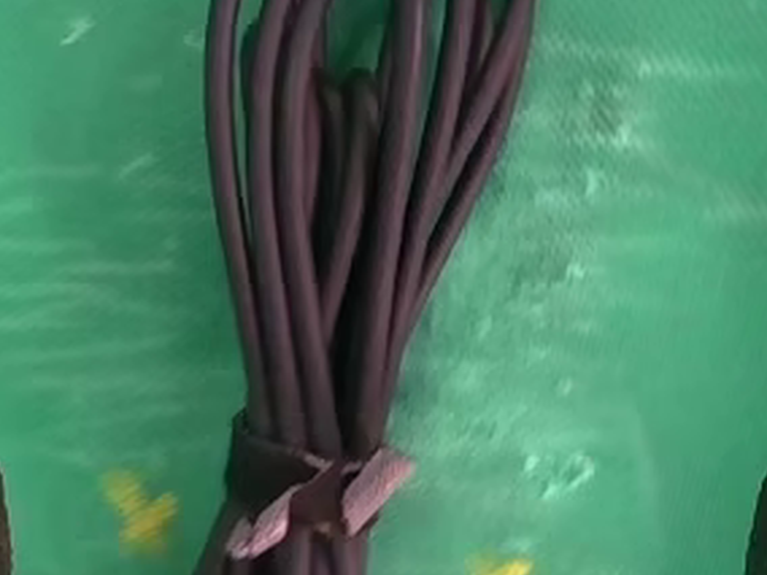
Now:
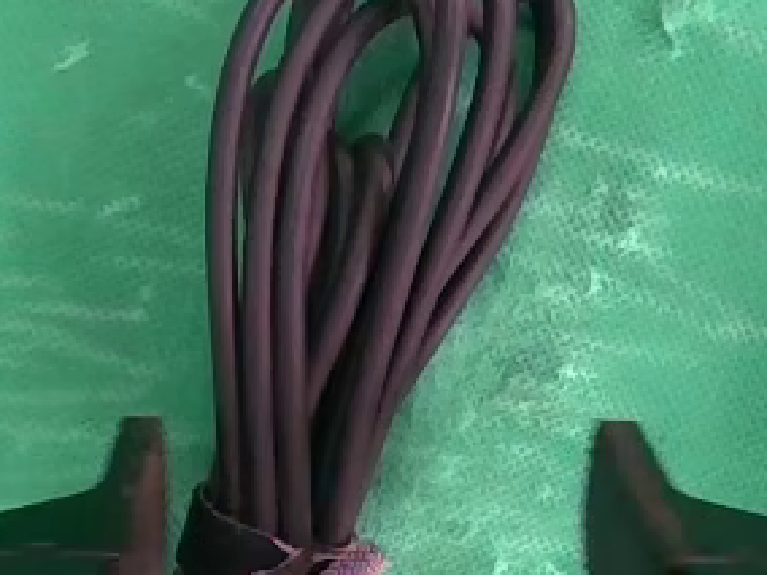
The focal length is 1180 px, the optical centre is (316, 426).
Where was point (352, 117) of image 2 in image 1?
[341, 54]
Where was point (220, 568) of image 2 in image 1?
[260, 485]
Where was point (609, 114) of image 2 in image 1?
[587, 18]
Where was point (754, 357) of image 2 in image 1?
[755, 235]
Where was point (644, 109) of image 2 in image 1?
[621, 8]
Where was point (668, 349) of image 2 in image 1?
[670, 237]
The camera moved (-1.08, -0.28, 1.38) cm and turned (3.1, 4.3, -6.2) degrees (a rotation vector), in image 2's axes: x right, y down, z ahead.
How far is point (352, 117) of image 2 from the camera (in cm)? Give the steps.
Match in image 1: (341, 54)
Lens distortion: small
Corrected for the turn = (341, 54) rotated by (-3.1, -4.3, 6.2) degrees = (289, 123)
Parallax in x = 289 - 352 = -63 px
Pixels from centre = 289 - 316 = -27 px
Depth = (focal length * move right - pixels from centre * move ahead) / parallax = (1180 * (-1.08) - (-27) * 1.38) / (-63) = (-1274.4 - (-37.26)) / (-63) = -1237.14 / (-63) = 19.6 cm
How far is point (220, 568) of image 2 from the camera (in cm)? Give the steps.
Match in image 1: (260, 485)
Lens distortion: small
Corrected for the turn = (260, 485) rotated by (-3.1, -4.3, 6.2) degrees = (161, 538)
Parallax in x = 161 - 220 = -59 px
Pixels from centre = 161 - 316 = -155 px
Depth = (focal length * move right - pixels from centre * move ahead) / parallax = (1180 * (-1.08) - (-155) * 1.38) / (-59) = (-1274.4 - (-213.9)) / (-59) = -1060.5 / (-59) = 18.0 cm
